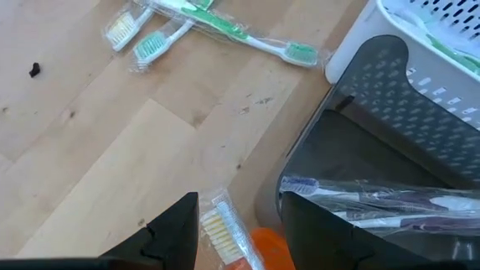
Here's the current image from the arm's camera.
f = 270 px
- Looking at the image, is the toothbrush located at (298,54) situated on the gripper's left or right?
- Right, judging by the image.
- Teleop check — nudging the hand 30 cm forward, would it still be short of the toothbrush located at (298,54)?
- Nope.
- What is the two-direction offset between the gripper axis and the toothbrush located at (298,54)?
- Move 6.5 cm to the right and 5.6 cm up.
